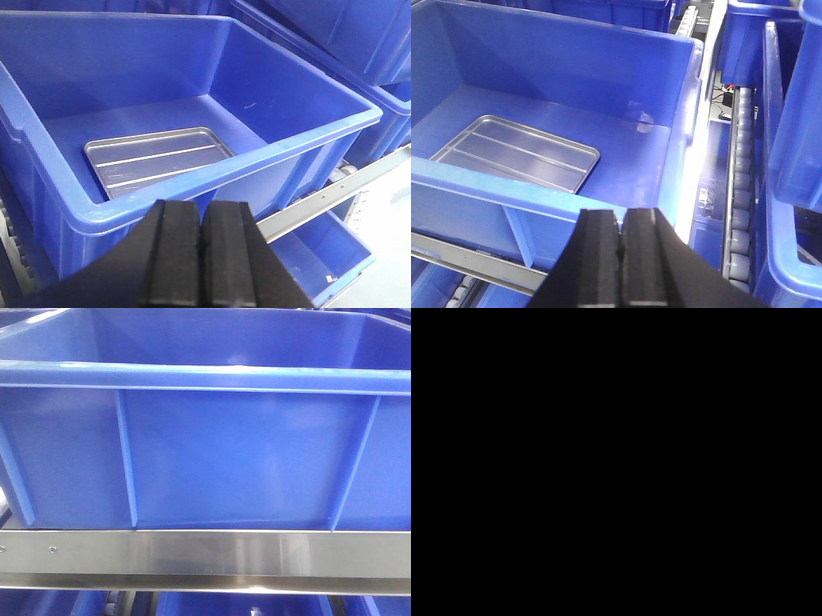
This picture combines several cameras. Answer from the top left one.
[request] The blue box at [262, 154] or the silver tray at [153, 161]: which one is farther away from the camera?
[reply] The silver tray
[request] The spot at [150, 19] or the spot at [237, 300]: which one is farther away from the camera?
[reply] The spot at [150, 19]
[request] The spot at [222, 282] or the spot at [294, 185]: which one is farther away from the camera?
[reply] The spot at [294, 185]
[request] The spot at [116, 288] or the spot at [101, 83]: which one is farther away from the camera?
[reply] The spot at [101, 83]
